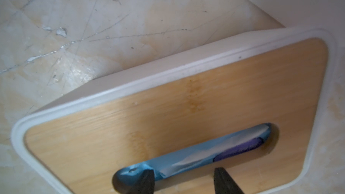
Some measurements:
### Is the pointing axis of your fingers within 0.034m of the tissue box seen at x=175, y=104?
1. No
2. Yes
1.

